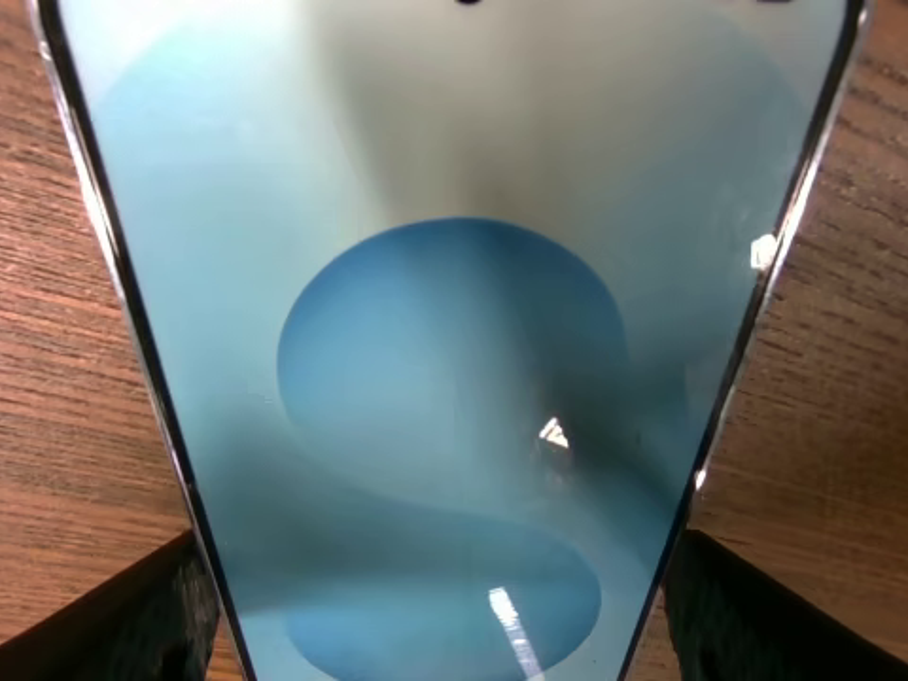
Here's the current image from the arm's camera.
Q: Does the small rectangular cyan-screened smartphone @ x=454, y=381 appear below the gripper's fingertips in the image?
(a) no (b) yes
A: a
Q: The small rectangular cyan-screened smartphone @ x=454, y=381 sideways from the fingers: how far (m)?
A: 0.001 metres to the right
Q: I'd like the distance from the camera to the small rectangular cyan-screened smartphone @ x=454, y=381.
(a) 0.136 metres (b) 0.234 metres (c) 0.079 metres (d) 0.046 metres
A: c
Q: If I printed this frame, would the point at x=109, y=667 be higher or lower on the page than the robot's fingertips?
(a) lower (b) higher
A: a
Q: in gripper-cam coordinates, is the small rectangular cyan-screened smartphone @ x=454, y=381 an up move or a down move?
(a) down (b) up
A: b
